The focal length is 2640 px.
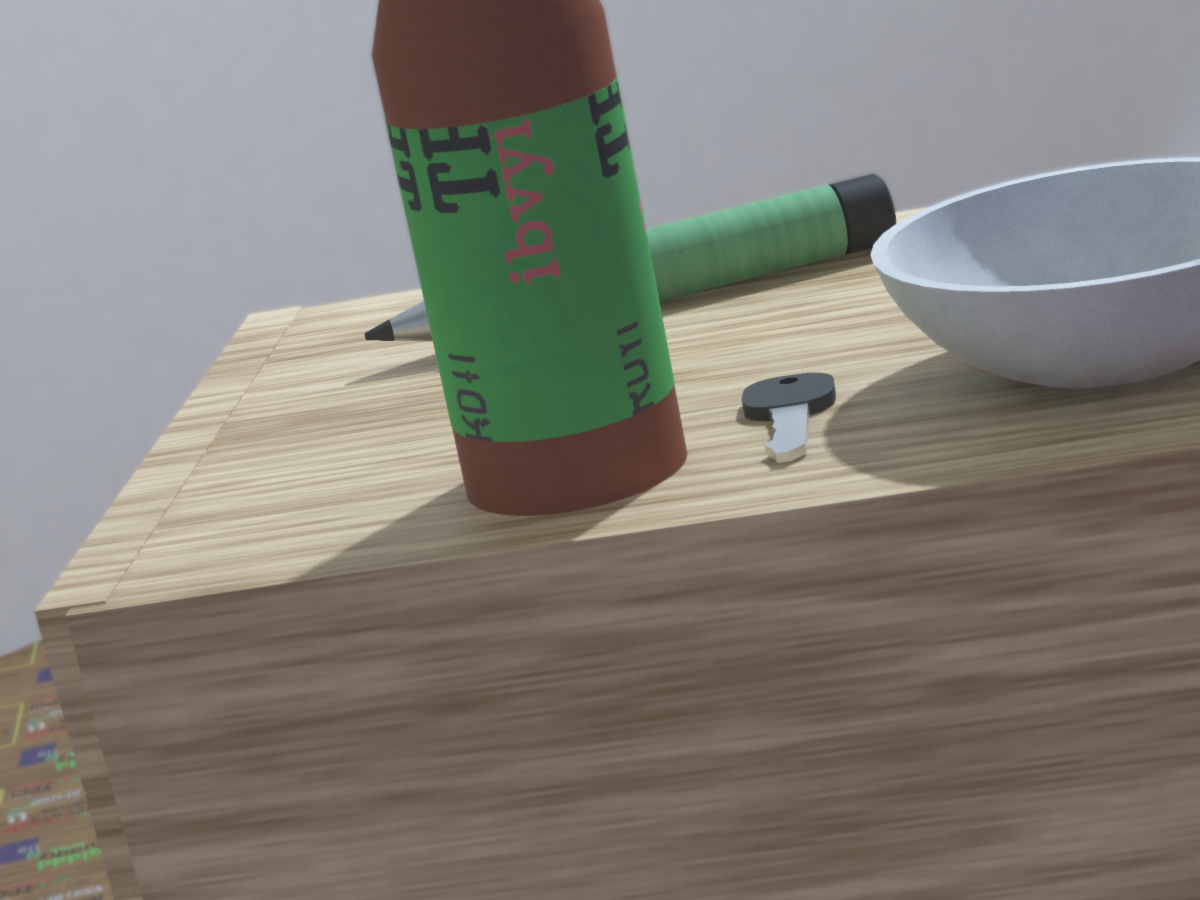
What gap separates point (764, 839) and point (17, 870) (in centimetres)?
287.3

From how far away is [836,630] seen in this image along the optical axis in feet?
1.576

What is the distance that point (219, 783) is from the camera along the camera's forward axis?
19.73 inches

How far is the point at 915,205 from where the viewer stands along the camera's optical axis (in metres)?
4.912

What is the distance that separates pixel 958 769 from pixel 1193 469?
0.071 metres

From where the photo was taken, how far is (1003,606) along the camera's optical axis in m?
0.476

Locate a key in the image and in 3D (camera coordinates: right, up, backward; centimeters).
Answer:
(788, 409), at (3.7, 0.8, -51.9)

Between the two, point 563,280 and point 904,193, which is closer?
point 563,280

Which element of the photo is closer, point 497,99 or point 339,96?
point 497,99

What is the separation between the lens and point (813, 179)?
4.755 m

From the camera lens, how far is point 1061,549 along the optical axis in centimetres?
47.2

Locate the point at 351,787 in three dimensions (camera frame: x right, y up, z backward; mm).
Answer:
(-47, -64, -499)

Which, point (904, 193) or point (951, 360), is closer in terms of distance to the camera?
point (951, 360)

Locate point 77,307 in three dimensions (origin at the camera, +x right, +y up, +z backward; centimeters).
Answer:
(-78.1, 21.3, -394.2)

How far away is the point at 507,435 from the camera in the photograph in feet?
1.612

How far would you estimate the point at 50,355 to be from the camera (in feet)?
12.887

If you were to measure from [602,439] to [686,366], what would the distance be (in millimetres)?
81

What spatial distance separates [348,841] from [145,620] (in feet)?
0.189
